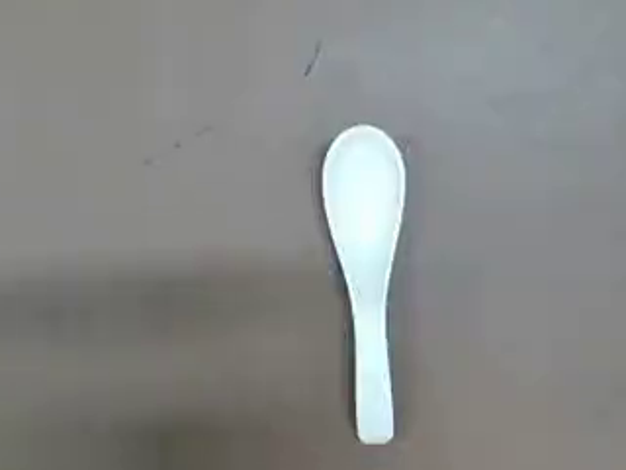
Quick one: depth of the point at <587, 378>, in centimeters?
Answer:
Roughly 35.0 centimeters.
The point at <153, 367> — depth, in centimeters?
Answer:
I'd estimate 35.7 centimeters.
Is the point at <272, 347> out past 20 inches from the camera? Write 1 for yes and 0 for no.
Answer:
0
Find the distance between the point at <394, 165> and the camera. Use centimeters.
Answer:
33.5 centimeters from the camera.
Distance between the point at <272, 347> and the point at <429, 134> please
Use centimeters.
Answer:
That's roughly 12.2 centimeters.
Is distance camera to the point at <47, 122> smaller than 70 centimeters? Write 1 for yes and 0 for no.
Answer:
1
